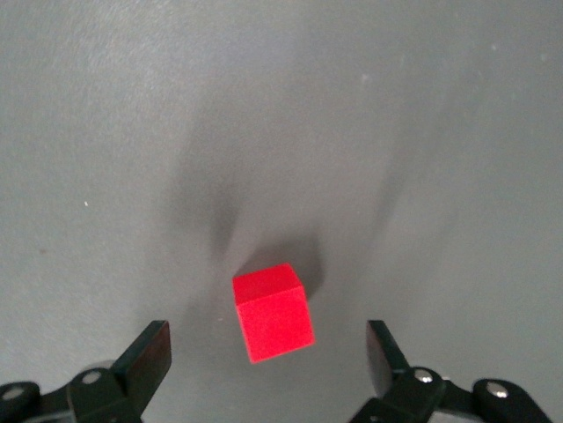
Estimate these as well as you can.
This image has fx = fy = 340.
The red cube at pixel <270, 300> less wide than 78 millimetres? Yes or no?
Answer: yes
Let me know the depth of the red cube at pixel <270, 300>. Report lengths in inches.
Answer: 6.7
